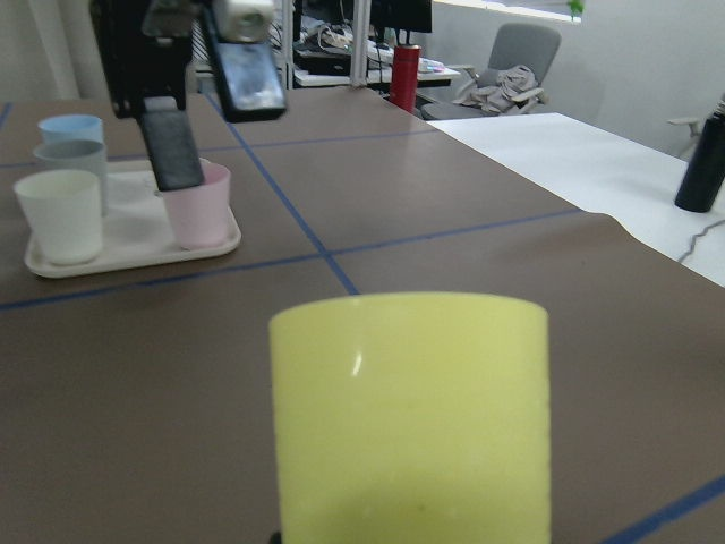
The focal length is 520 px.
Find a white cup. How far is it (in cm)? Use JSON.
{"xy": [59, 201], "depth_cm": 50.8}
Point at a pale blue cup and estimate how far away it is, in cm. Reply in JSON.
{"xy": [61, 127], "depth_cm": 69.4}
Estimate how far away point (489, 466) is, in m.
0.101
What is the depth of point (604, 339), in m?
0.499
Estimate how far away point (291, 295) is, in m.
0.532
